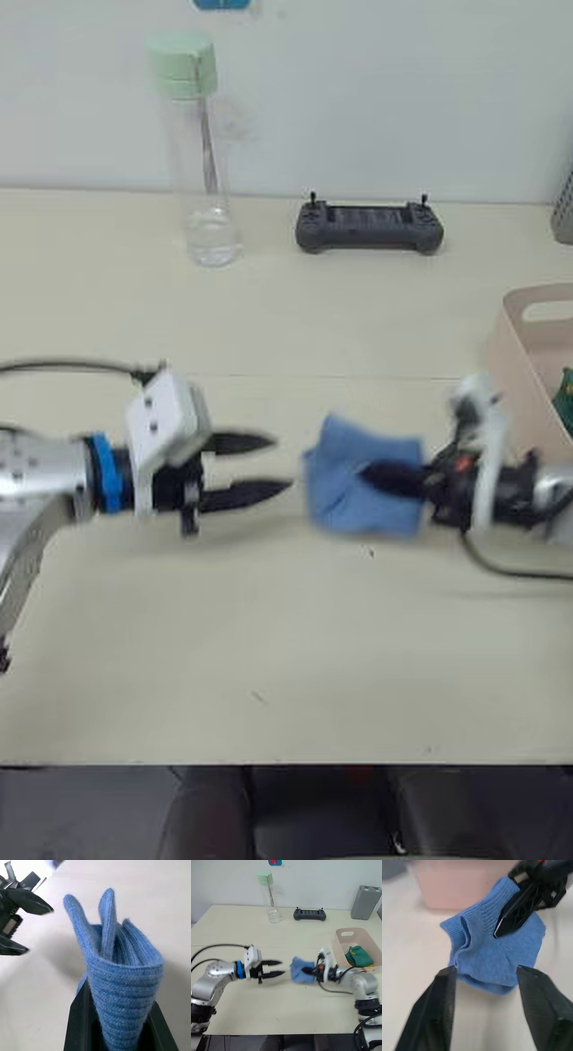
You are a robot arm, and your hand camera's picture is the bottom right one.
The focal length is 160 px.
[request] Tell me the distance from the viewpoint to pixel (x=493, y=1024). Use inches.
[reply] ~6.8 in
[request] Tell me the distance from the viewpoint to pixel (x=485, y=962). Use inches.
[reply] ~6.1 in
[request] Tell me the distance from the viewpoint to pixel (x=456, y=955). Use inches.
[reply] ~5.5 in
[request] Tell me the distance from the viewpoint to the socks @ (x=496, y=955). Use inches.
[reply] ~6.4 in
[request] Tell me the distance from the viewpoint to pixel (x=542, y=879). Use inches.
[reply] ~6.7 in
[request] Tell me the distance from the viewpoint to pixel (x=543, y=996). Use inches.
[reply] ~2.6 in
